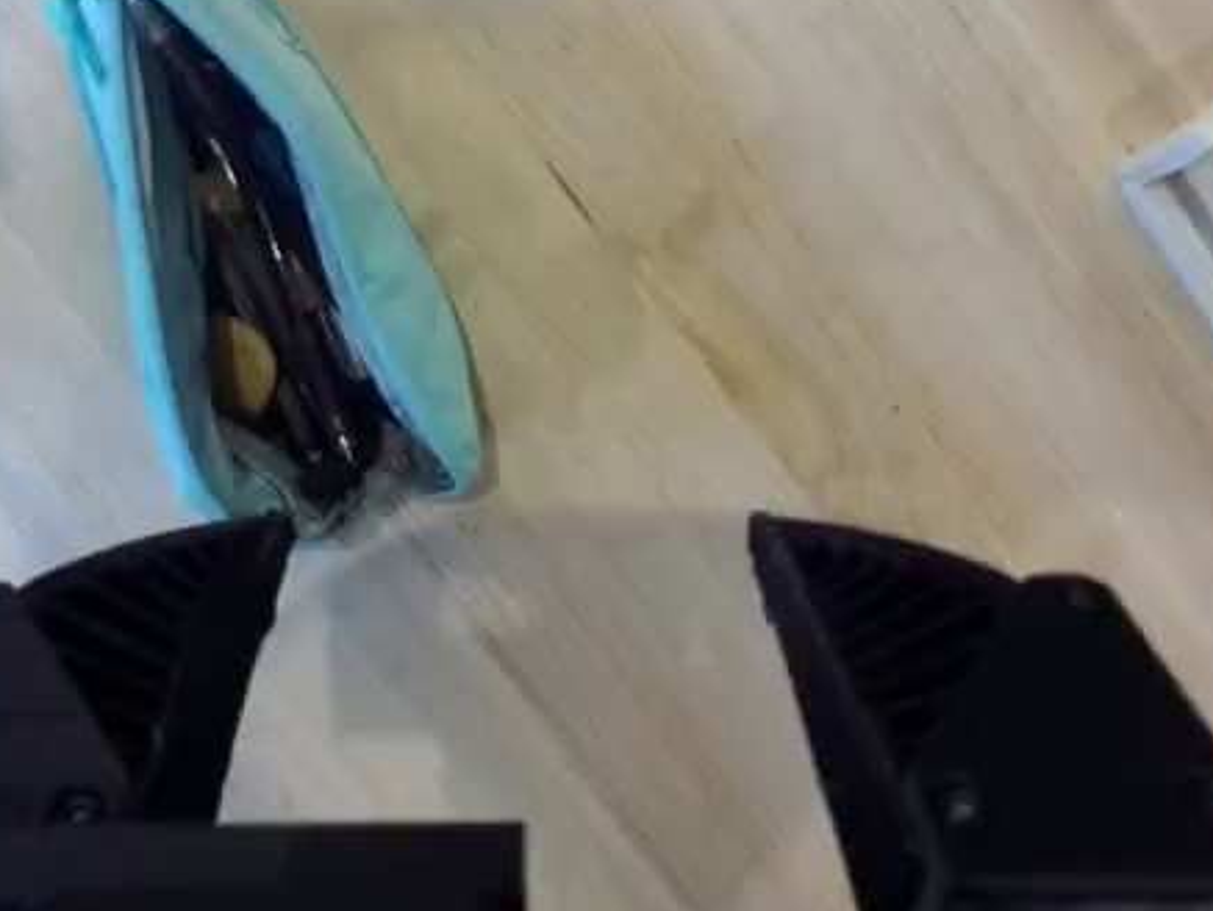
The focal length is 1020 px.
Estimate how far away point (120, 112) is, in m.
0.304
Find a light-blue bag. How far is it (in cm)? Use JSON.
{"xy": [403, 334], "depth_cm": 31.5}
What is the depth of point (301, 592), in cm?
39.4
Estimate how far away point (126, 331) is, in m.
0.394
